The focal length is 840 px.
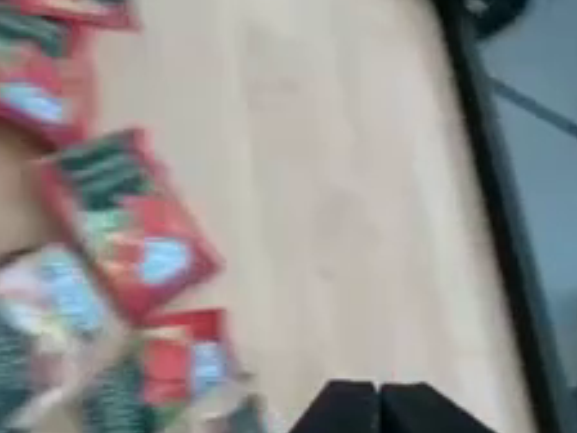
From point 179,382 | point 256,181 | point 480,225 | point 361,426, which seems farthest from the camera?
point 480,225

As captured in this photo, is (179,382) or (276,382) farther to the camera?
(276,382)

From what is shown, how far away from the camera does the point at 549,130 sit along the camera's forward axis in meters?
2.835

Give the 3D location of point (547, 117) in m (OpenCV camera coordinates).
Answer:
(0.893, -0.339, 2.883)

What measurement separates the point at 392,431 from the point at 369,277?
1.226 ft

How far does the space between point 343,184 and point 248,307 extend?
0.392 ft

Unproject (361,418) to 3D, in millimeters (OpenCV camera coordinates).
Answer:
(8, 21, 87)

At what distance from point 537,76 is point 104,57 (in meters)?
2.774

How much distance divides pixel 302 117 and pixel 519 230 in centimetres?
18.5

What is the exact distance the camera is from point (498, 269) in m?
0.557

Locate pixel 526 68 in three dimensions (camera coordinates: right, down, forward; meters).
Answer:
(0.831, -0.513, 2.922)

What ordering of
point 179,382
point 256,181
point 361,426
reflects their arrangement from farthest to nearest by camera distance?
point 256,181, point 179,382, point 361,426

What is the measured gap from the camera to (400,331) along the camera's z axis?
0.458 metres

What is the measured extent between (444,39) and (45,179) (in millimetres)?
393

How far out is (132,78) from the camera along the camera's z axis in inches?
15.49

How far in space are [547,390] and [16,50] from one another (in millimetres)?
364

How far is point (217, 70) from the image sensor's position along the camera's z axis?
437 millimetres

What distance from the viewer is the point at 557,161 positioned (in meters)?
2.786

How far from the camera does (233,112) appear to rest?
1.425ft

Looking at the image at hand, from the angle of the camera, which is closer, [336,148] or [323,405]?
[323,405]

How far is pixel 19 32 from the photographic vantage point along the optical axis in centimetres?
34.9

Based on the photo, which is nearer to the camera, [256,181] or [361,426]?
[361,426]

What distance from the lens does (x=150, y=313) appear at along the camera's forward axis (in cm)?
33.7
